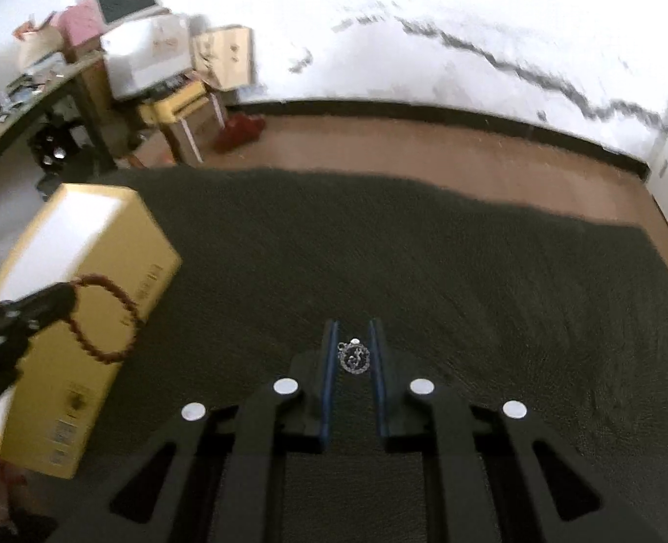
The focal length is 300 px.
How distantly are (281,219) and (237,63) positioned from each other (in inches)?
53.26

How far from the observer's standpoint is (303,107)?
142.8cm

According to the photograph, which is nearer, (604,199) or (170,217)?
(170,217)

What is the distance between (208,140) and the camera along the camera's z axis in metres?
1.313

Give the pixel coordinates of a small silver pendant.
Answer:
(353, 357)

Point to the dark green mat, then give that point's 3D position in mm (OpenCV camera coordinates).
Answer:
(499, 303), at (148, 30, 240)

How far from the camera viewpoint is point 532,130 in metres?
1.094

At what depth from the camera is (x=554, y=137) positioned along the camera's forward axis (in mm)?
1061

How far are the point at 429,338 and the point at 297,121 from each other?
151.4 centimetres

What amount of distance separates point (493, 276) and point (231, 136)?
55.80 inches

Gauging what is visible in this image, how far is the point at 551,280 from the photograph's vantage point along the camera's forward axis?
0.799 feet

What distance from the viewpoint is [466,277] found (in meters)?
0.262

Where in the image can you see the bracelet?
[104, 323]

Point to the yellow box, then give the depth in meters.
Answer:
[107, 249], 0.219 meters

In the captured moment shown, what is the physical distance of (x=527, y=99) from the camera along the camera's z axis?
3.271 ft

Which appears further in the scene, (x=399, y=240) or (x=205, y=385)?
(x=399, y=240)

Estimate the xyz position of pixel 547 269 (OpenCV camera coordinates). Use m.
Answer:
(0.218, 0.001, 0.252)

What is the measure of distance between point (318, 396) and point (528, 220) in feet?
1.078

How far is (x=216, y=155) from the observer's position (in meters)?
1.349

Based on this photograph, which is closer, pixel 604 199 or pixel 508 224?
pixel 508 224

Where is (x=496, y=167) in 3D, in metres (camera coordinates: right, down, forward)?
(0.668, -0.426, 1.057)
